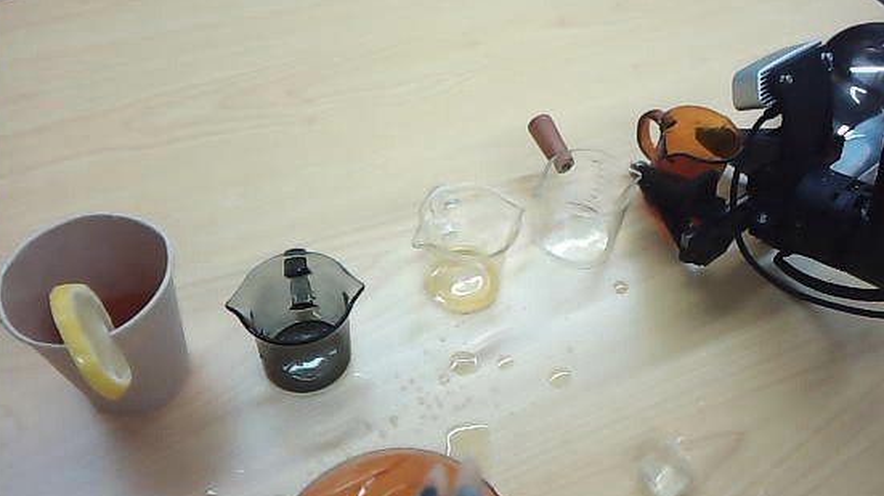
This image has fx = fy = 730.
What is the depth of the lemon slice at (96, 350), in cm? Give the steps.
True size ≈ 5.1 cm
Endpoints: (64, 285), (119, 396)
Apparent size = √((119 − 64)² + (396 − 285)²) = 124 px
Depth = focal length × true size / apparent size = 730 × 5.1 / 124 = 30.0 cm
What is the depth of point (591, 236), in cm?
51.3
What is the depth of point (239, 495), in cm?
37.4
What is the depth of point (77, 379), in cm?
35.4
